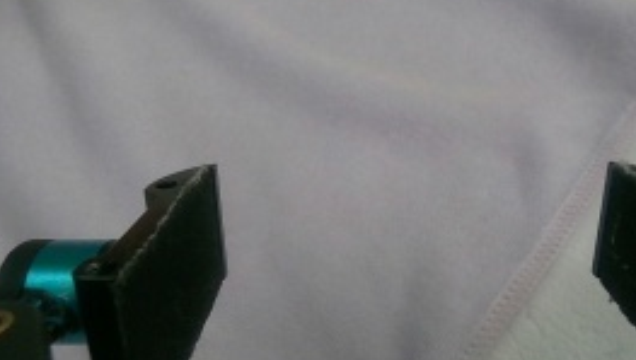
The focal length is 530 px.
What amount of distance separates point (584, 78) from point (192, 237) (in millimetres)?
172

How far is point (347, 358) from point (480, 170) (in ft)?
0.26

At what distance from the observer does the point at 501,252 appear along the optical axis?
16.1 cm

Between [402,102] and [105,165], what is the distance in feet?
0.38

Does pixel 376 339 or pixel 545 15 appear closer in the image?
pixel 376 339

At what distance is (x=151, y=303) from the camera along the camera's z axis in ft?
0.26

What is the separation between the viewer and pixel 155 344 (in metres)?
0.08

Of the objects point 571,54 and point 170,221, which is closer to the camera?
point 170,221

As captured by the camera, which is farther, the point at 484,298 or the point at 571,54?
the point at 571,54

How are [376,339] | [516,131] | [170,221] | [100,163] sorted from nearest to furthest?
[170,221] → [376,339] → [516,131] → [100,163]

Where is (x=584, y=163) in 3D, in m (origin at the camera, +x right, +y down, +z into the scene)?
(0.092, -0.006, 0.176)

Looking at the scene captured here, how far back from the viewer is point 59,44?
25.8 centimetres

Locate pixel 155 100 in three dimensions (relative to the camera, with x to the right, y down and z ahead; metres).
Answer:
(-0.067, -0.034, 0.225)

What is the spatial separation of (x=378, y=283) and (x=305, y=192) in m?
0.04

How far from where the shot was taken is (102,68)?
243 mm

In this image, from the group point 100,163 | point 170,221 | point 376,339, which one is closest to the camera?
point 170,221

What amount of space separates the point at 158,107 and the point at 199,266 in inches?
5.60

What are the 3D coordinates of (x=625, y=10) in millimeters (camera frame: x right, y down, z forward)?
(134, -74, 219)

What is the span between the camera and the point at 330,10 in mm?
245

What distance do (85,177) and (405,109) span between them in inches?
4.88

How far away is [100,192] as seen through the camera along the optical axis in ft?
0.66

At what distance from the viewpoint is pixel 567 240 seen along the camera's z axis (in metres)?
0.16

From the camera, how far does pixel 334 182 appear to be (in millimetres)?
187
